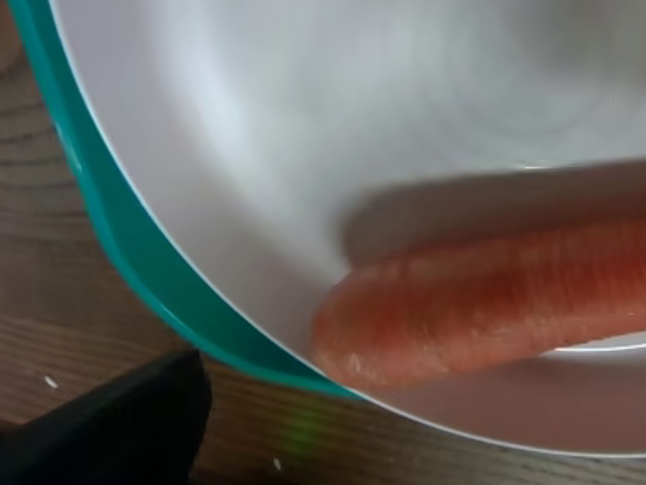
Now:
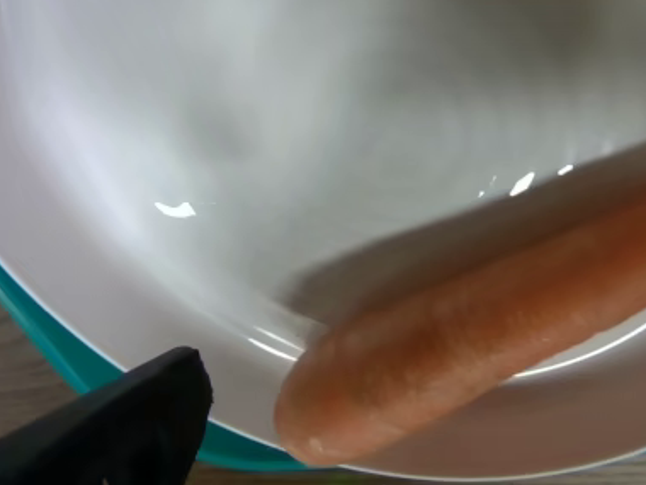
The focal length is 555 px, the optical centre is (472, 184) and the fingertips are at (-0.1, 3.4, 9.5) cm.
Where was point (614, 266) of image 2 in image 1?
out of view
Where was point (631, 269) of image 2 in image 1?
out of view
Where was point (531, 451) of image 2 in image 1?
[555, 426]
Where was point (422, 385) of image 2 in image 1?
[488, 328]
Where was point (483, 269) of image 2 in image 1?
[576, 229]
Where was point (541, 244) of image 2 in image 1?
[645, 218]
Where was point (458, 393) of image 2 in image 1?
[519, 346]
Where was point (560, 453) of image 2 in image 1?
[580, 436]
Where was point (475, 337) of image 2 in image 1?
[558, 294]
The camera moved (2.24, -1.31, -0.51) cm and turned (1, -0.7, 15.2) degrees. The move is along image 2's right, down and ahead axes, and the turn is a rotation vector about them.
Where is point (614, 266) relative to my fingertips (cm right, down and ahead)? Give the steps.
Same point in image 1: out of view, so can't triangulate
Depth by eye ~ 10.4 cm
Right of the camera = (x - centre x) * depth / focal length = (614 - 472) * 10.4 / 555 = 2.7 cm
Down from the camera = (y - centre y) * depth / focal length = (266 - 184) * 10.4 / 555 = 1.5 cm
Offset = (right, down, depth) - fingertips = (2.7, 1.5, 10.4) - (-0.1, 3.4, 9.5) = (2.8, -1.9, 0.9) cm
Between the fingers? no
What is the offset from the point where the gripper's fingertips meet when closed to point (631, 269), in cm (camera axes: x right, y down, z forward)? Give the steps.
Same point in image 1: out of view, so can't triangulate
Depth by eye ~ 10.3 cm
Right of the camera = (x - centre x) * depth / focal length = (631 - 472) * 10.3 / 555 = 3.0 cm
Down from the camera = (y - centre y) * depth / focal length = (269 - 184) * 10.3 / 555 = 1.6 cm
Offset = (right, down, depth) - fingertips = (3.0, 1.6, 10.3) - (-0.1, 3.4, 9.5) = (3.1, -1.8, 0.8) cm
Between the fingers? maybe
